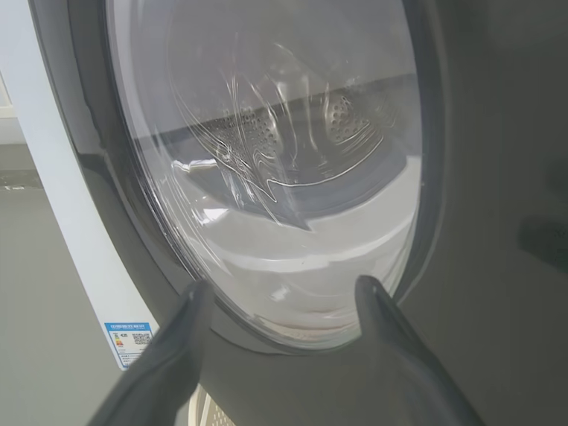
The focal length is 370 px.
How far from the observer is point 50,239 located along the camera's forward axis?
932 millimetres

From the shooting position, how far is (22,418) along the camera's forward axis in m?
0.531

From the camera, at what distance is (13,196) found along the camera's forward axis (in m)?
1.133

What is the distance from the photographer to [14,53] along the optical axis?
345 millimetres

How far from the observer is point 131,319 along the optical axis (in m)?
0.519

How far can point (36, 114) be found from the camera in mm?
373

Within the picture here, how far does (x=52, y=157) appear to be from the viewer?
39.6 centimetres

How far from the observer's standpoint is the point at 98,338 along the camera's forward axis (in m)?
0.655

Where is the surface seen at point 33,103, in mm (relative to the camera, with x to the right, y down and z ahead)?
(-248, -109, 369)

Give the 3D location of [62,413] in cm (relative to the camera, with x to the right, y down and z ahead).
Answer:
(-32.7, 29.8, 53.7)

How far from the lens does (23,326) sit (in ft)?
2.249

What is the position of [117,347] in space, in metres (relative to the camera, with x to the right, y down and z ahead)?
(-0.249, 0.202, 0.549)
